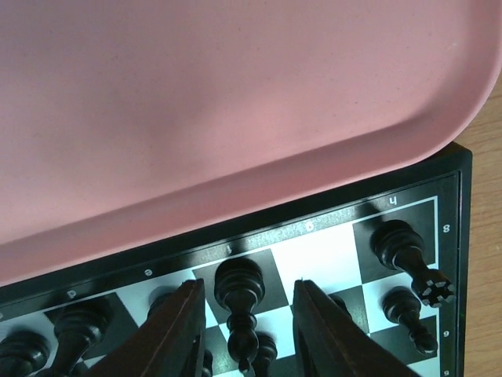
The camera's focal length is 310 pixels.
[request] Please report the left/right offset of the pawn seen at (401, 305) from the gripper.
Options: 6.3 cm to the left | 6.3 cm to the right
[reply] 6.3 cm to the right
[request] With respect to the gripper, is the pink tray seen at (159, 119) located on the left or on the right?
Options: right | left
[reply] left
[request] From where this photo was taken, how far away is the pink tray?
Options: 30.2 cm | 21.3 cm | 10.6 cm | 15.1 cm
[reply] 10.6 cm
[request] Ignoring left-right and up-down, how far ahead of the fingers along the gripper's pointing direction is the pawn seen at (401, 305)?
Options: 4.8 cm | 2.3 cm | 1.1 cm
[reply] 2.3 cm
